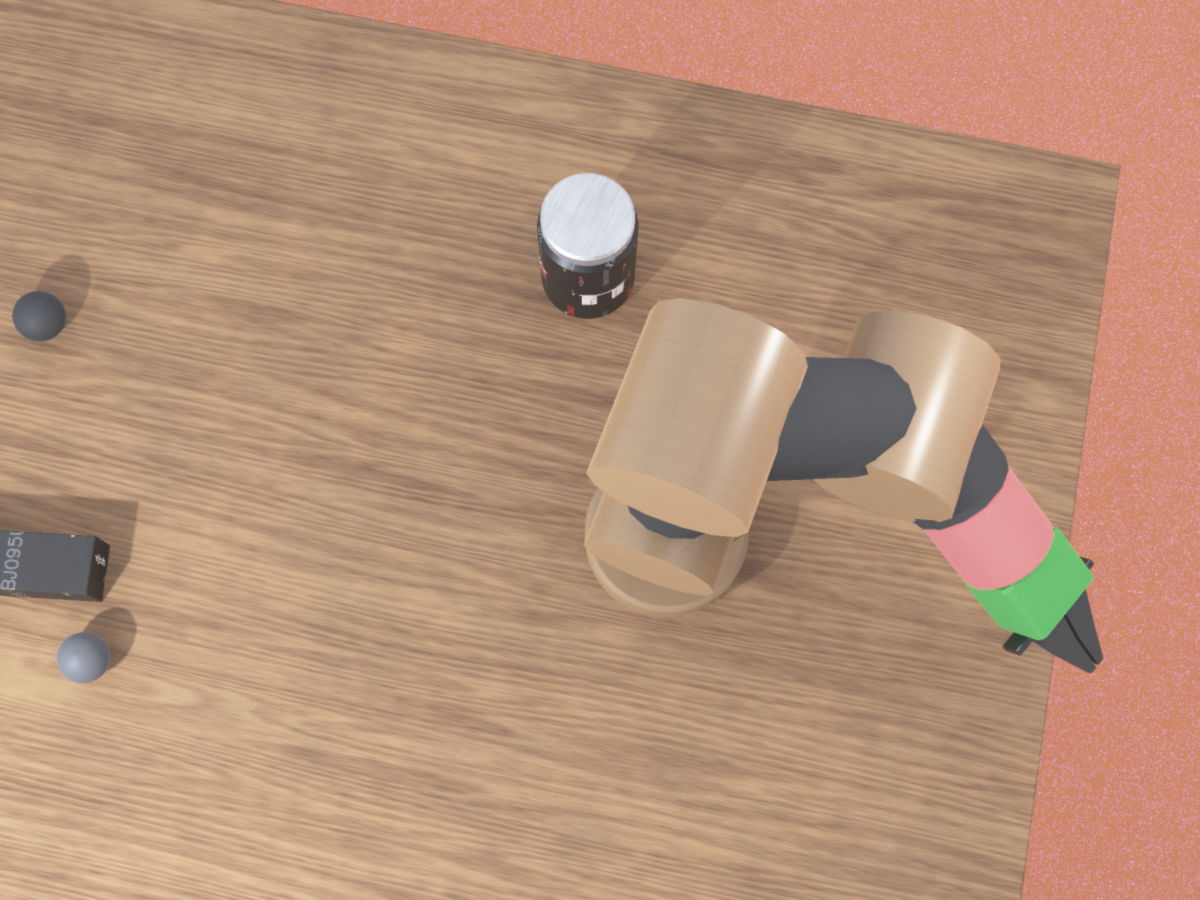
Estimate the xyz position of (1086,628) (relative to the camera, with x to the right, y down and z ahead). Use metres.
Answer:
(0.355, 0.130, 1.108)

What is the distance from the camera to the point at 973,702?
4.010 feet

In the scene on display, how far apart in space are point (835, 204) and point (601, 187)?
9.80 inches

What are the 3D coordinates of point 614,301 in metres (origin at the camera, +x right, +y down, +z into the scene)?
(0.012, -0.125, 1.277)

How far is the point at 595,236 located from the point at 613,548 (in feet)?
0.840

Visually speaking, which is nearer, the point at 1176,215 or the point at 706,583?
the point at 706,583

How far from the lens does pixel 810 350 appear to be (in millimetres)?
1298

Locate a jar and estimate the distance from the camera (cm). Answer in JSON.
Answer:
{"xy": [587, 245], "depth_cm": 118.0}

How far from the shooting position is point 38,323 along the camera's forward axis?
1.261 m

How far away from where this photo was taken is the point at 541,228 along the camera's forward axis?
1.196 meters

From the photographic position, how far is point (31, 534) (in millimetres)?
1213

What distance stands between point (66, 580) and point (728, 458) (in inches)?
24.08

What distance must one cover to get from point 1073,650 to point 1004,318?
0.328m

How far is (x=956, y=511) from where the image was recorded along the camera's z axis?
101.1 centimetres

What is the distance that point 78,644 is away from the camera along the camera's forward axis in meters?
1.191

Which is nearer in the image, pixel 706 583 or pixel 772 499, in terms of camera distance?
pixel 706 583

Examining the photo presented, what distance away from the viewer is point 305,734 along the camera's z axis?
1213 millimetres

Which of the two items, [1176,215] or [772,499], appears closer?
[772,499]
